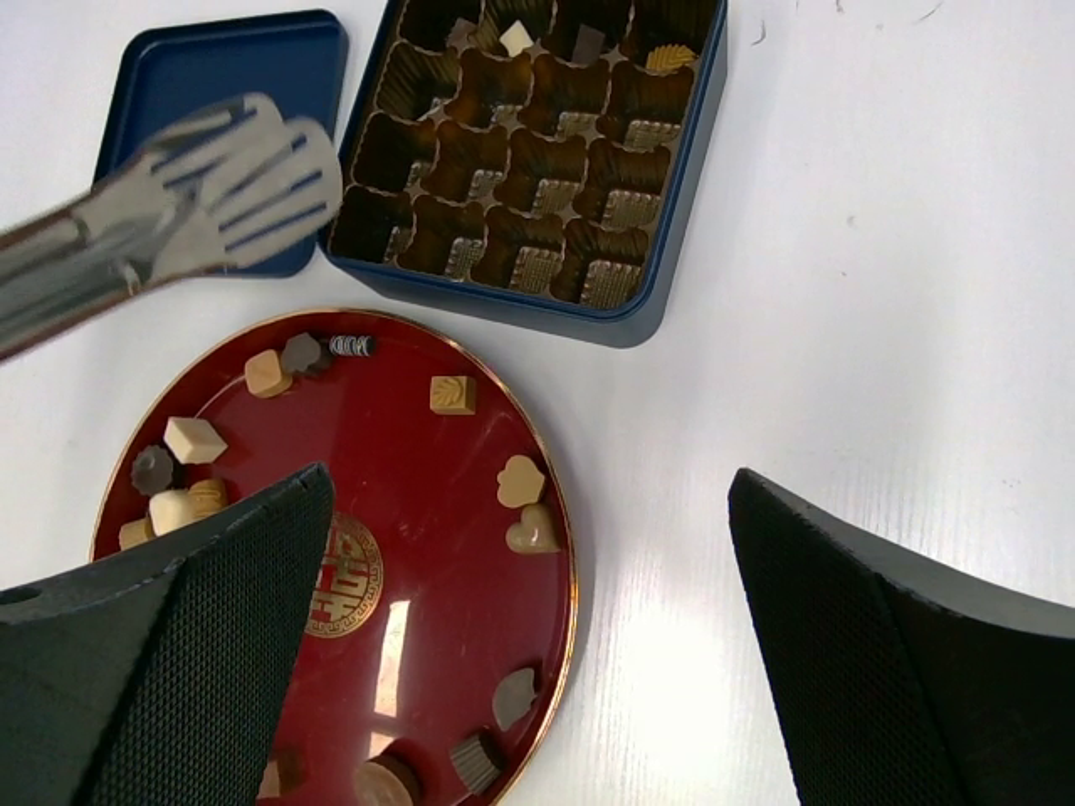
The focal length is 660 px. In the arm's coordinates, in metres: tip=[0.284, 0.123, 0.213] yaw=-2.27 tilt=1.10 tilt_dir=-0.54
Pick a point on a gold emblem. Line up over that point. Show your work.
Gold emblem: pixel (345, 600)
Going straight down, the gripper lands at: (645, 513)
Error right in the picture ≈ -0.169 m
Error up in the picture ≈ -0.048 m
Picture right, in the arm's axes = (cos(yaw), sin(yaw)) = (cos(-2.27), sin(-2.27)) = (-0.644, -0.765)
Picture up, in the arm's axes = (-sin(yaw), cos(yaw)) = (0.765, -0.644)
Move = error right × picture right + error up × picture up = -0.169 × (-0.644, -0.765) + (-0.048) × (0.765, -0.644) = (0.072, 0.160) m
Target = tip + move = (0.284, 0.123) + (0.072, 0.160) = (0.356, 0.283) m
Length of the move = √(0.072² + 0.160²) = 0.175 m
Already lined up (within 0.02 m)? 0.175 ≥ 0.02, so no
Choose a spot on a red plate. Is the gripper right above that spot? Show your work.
Red plate: pixel (467, 612)
Going straight down, the gripper lands at: (645, 513)
Error right in the picture ≈ -0.095 m
Error up in the picture ≈ -0.051 m
Picture right, in the arm's axes = (cos(yaw), sin(yaw)) = (cos(-2.27), sin(-2.27)) = (-0.644, -0.765)
Picture up, in the arm's axes = (-sin(yaw), cos(yaw)) = (0.765, -0.644)
Move = error right × picture right + error up × picture up = -0.095 × (-0.644, -0.765) + (-0.051) × (0.765, -0.644) = (0.022, 0.106) m
Target = tip + move = (0.284, 0.123) + (0.022, 0.106) = (0.306, 0.229) m
Length of the move = √(0.022² + 0.106²) = 0.108 m
Lined up (within 0.02 m)? 0.108 ≥ 0.02, so no
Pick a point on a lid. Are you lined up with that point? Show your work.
Lid: pixel (289, 57)
Going straight down, the gripper lands at: (645, 513)
Error right in the picture ≈ -0.236 m
Error up in the picture ≈ 0.311 m
Picture right, in the arm's axes = (cos(yaw), sin(yaw)) = (cos(-2.27), sin(-2.27)) = (-0.644, -0.765)
Picture up, in the arm's axes = (-sin(yaw), cos(yaw)) = (0.765, -0.644)
Move = error right × picture right + error up × picture up = -0.236 × (-0.644, -0.765) + 0.311 × (0.765, -0.644) = (0.390, -0.020) m
Target = tip + move = (0.284, 0.123) + (0.390, -0.020) = (0.674, 0.103) m
Length of the move = √(0.390² + (-0.020)²) = 0.391 m
Lined up (within 0.02 m)? 0.391 ≥ 0.02, so no
